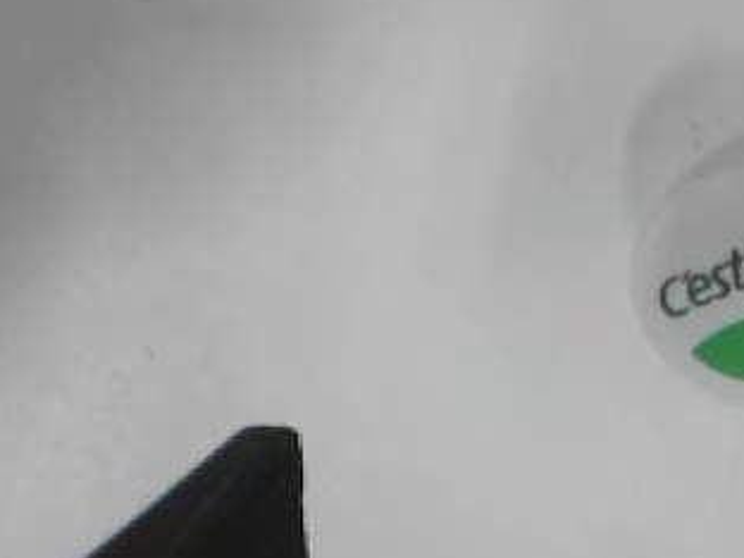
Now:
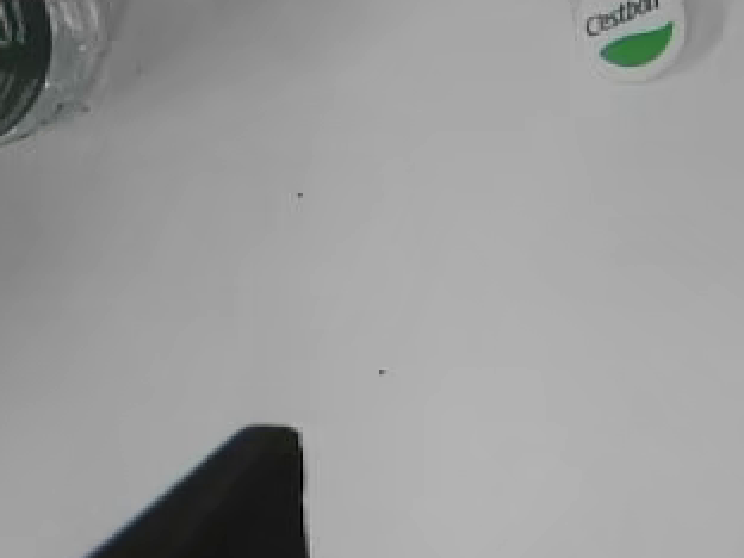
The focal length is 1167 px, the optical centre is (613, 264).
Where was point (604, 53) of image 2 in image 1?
[700, 352]
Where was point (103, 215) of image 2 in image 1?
out of view
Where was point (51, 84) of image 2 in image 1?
out of view
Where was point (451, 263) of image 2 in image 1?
out of view
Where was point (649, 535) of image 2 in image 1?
out of view
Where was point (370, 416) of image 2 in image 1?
out of view
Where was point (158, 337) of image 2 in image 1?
out of view
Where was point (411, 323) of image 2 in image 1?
out of view
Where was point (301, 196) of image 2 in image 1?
out of view
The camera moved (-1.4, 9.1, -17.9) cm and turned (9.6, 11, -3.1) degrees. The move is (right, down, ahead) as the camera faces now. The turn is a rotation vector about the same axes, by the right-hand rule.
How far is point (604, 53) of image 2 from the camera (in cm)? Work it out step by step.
Match in image 1: (700, 352)
Lens distortion: small
With the camera's turn undone = (700, 352) rotated by (-9.6, -11, 3.1) degrees = (464, 553)
Disparity in y = 553 - 53 = 500 px
Pixels from centre = 553 - 264 = 289 px
Depth = (focal length × move down - pixels from centre × move ahead) / disparity = (1167 × 9.1 - 289 × (-17.9)) / 500 = (10619.7 - (-5173.1)) / 500 = 15792.8 / 500 = 31.6 cm
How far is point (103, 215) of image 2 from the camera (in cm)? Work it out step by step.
Match in image 1: out of view, so can't triangulate
Depth ≈ 34.6 cm
